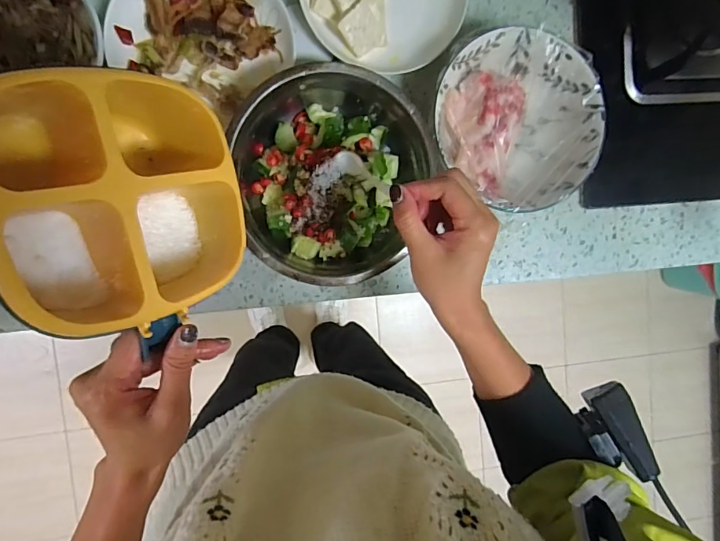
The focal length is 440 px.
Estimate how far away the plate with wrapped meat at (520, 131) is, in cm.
46.8
